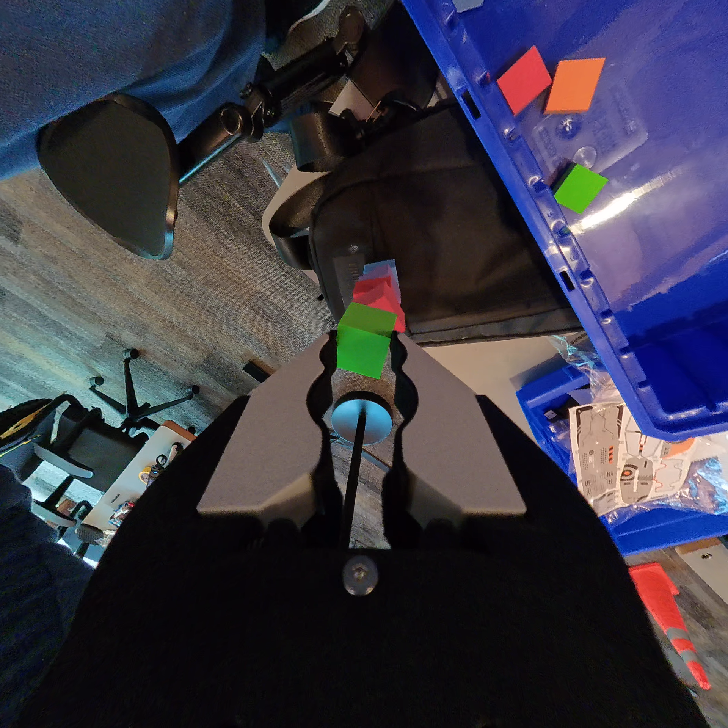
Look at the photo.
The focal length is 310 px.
So which is further, the spot at <396, 305> or the spot at <651, 188>?
A) the spot at <651, 188>
B) the spot at <396, 305>
A
So which is further, the spot at <473, 1> or the spot at <139, 169>?
A) the spot at <139, 169>
B) the spot at <473, 1>
A
So which is further, the spot at <19, 554> or the spot at <91, 341>?
A) the spot at <91, 341>
B) the spot at <19, 554>
A
Say the depth of the spot at <13, 351>.
A) 892.6cm
B) 411.2cm
C) 189.4cm
C
Length of the straight line joining the spot at <396, 305> and the spot at <139, 169>?
A) 11.0cm
B) 16.2cm
C) 35.0cm
D) 23.8cm
D
